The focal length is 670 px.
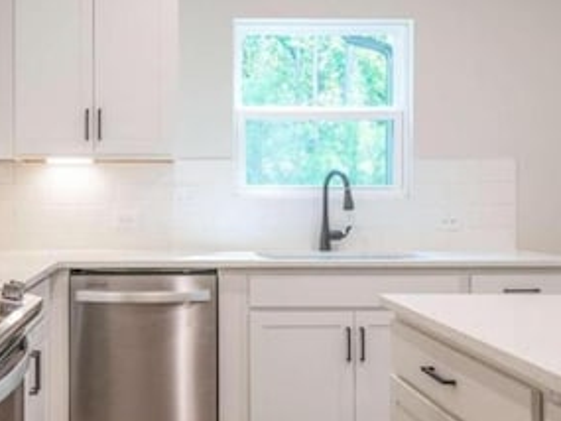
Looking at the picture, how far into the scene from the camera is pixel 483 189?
3556 millimetres

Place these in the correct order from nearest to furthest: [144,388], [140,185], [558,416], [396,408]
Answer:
[558,416]
[396,408]
[144,388]
[140,185]

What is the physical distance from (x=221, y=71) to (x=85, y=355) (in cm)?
152

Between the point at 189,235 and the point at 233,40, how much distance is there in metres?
0.99

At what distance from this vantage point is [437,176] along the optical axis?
351 cm

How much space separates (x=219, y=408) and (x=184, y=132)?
1.33 meters

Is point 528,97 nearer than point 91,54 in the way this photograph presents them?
No

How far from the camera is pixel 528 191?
11.8 feet

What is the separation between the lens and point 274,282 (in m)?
2.78

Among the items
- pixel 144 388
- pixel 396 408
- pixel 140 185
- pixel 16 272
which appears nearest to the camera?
pixel 396 408

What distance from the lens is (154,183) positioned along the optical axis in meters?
3.23

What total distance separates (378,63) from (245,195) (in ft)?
3.21

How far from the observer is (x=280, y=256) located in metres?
3.15

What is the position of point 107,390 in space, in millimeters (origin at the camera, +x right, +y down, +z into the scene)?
(-703, 727, 2644)

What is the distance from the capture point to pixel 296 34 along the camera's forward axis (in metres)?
3.43

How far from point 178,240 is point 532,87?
1.96 metres

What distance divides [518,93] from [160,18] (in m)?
1.86

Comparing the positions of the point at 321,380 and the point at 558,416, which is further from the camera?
the point at 321,380

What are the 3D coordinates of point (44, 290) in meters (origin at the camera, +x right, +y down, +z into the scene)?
(-0.91, 0.31, 2.48)

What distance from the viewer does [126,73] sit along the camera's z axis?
2918mm

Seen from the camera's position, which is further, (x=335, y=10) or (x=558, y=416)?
(x=335, y=10)

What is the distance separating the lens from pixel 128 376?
8.70 ft

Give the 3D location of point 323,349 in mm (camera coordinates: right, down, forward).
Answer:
(164, 567, 2810)
